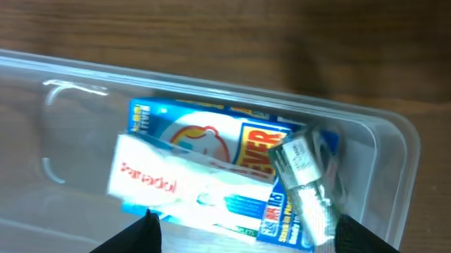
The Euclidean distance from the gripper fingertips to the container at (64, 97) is 25.5 cm.
